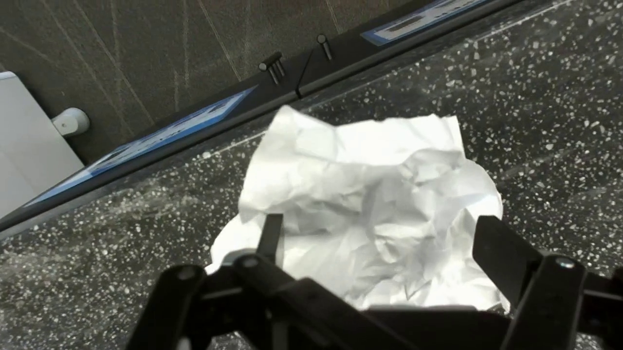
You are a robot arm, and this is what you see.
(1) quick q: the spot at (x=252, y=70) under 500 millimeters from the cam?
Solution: no
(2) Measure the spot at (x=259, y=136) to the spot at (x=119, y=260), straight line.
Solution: I'd say 127 millimeters.
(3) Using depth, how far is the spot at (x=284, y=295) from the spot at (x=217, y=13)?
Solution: Best guess: 1006 millimeters.
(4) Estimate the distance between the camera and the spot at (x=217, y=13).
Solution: It's about 949 millimeters away.
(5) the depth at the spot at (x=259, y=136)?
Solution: The depth is 193 millimeters.
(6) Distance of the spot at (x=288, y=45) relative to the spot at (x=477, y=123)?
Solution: I'd say 864 millimeters.
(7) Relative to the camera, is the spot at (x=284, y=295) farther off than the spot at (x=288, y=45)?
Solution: no
